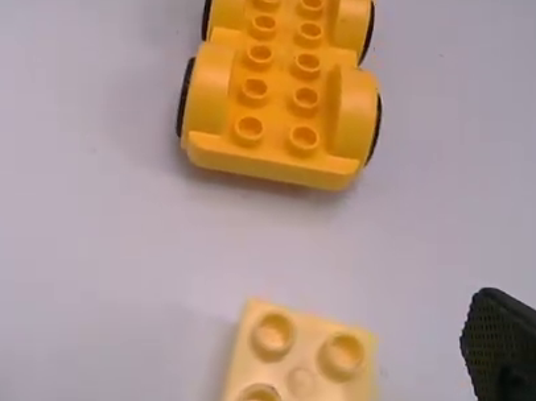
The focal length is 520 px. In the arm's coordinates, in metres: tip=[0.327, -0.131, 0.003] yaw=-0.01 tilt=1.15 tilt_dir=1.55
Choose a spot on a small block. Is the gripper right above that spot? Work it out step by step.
Small block: pixel (297, 381)
Spot straight below the gripper: (212, 387)
Offset right in the picture ≈ 0.018 m
Offset up in the picture ≈ -0.004 m
Picture right, in the arm's axes = (cos(yaw), sin(yaw)) = (cos(-0.01), sin(-0.01)) = (1.000, -0.010)
Picture up, in the arm's axes = (-sin(yaw), cos(yaw)) = (0.010, 1.000)
Move = offset right × picture right + offset up × picture up = 0.018 × (1.000, -0.010) + (-0.004) × (0.010, 1.000) = (0.018, -0.004) m
Goal = tip + move = (0.327, -0.131) + (0.018, -0.004) = (0.345, -0.135) m
Distance to move = √(0.018² + (-0.004)²) = 0.018 m
Lined up (within 0.02 m)? 0.018 < 0.02, so yes
